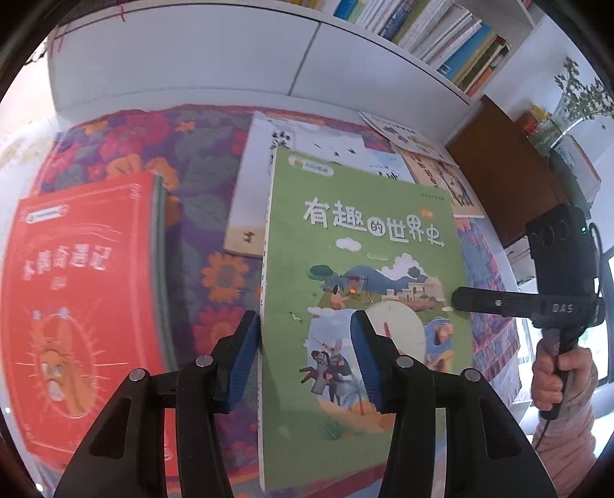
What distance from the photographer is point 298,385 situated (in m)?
0.110

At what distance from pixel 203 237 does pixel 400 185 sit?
0.575ft

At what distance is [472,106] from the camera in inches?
17.37

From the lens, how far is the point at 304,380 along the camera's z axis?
0.112 m

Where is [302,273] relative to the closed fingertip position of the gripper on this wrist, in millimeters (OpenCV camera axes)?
(-1, -25, 1)

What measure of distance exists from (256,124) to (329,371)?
0.296 meters

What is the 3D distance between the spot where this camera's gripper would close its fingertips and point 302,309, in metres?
0.009

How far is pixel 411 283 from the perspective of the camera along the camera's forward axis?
0.513 ft

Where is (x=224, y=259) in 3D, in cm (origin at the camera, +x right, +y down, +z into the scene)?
(-6.6, 0.3, 18.8)

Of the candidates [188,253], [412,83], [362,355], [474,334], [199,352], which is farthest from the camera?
[412,83]

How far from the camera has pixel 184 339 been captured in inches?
5.79

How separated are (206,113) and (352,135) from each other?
0.722 ft

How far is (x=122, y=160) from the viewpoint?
0.606 feet

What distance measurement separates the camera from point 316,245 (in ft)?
0.465

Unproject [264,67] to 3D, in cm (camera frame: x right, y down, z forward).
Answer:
(-7.1, -33.4, 31.7)

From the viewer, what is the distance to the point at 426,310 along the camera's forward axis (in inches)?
5.97

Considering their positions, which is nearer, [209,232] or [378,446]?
[378,446]

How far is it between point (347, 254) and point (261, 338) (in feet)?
0.239

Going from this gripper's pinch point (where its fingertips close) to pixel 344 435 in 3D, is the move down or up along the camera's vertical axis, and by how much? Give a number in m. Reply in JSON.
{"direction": "down", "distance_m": 0.068}

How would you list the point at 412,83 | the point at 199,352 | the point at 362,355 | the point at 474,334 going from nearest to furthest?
the point at 362,355 < the point at 199,352 < the point at 474,334 < the point at 412,83

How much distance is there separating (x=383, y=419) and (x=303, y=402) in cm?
5.3

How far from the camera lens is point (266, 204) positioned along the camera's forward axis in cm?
22.3

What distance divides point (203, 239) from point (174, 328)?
0.079 meters

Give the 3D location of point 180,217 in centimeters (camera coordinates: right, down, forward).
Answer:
(-11.0, -3.4, 18.9)

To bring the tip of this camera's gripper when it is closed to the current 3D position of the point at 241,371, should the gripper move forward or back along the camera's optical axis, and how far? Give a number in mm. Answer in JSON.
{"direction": "back", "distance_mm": 48}

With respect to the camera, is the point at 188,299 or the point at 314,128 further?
the point at 314,128

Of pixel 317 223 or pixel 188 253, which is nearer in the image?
pixel 317 223
